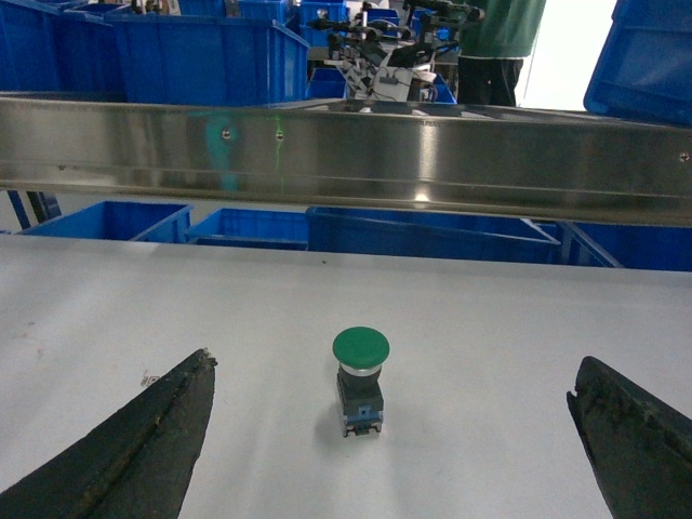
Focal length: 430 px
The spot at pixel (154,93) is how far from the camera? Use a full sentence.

The z-distance from the camera to the spot at pixel (154,93) is 0.93 meters.

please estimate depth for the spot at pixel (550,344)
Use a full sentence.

The z-distance from the camera to the spot at pixel (550,344) is 0.42 meters.

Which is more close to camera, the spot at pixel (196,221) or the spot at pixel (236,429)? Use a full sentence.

Measured from the camera, the closer of the spot at pixel (196,221) and the spot at pixel (236,429) is the spot at pixel (236,429).

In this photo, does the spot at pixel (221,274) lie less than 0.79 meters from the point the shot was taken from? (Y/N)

Y

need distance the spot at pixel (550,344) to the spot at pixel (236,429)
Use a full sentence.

A straight line from the spot at pixel (550,344) to the spot at pixel (236,429) would be 0.30 meters long.

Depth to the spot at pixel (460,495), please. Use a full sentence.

Looking through the camera, the spot at pixel (460,495) is about 0.28 meters away.

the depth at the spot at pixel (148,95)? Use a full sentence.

Relative to the camera, the spot at pixel (148,95) sits at a depth of 0.92 meters.

